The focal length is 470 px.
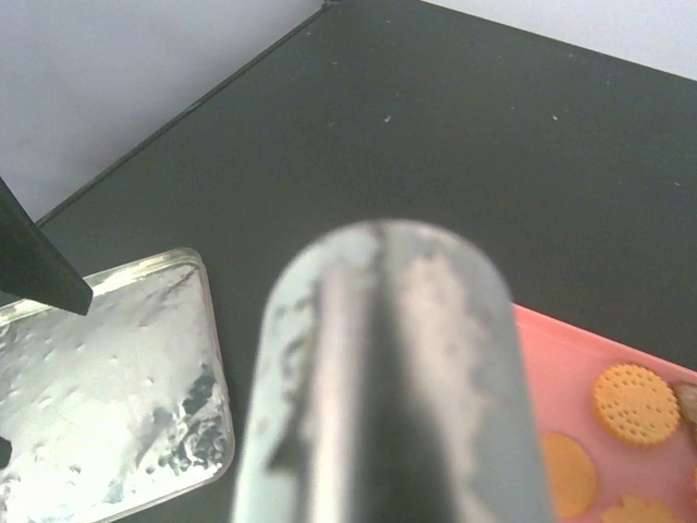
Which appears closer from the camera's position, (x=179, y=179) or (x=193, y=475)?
(x=193, y=475)

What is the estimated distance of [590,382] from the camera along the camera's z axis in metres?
0.283

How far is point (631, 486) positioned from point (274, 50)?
1.748 ft

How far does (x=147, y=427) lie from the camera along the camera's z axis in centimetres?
31.5

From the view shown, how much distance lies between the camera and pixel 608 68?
0.447 meters

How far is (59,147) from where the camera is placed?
0.493 meters

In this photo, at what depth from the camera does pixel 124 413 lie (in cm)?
32.3

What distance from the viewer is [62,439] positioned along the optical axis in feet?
1.048

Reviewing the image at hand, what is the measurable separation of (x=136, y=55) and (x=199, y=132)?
117mm

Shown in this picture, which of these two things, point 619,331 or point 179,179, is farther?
point 179,179

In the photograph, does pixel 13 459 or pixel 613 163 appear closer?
pixel 13 459

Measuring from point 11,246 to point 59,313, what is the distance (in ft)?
0.732

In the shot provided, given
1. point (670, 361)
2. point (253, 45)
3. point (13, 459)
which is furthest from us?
point (253, 45)

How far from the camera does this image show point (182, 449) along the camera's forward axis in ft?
0.994

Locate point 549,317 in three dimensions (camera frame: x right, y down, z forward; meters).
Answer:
(0.137, 0.038, 0.313)

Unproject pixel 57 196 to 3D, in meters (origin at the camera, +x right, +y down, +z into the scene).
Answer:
(-0.312, -0.070, 0.517)

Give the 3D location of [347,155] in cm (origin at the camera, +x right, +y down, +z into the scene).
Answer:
(0.0, -9.7, 43.2)

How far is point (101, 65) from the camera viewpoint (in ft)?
1.597

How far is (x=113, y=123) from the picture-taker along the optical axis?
524 mm

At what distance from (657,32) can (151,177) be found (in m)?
0.509

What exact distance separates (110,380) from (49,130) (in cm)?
28.7

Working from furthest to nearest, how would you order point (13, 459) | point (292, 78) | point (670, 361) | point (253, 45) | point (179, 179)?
point (253, 45)
point (292, 78)
point (179, 179)
point (13, 459)
point (670, 361)

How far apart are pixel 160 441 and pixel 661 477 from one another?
0.982 feet
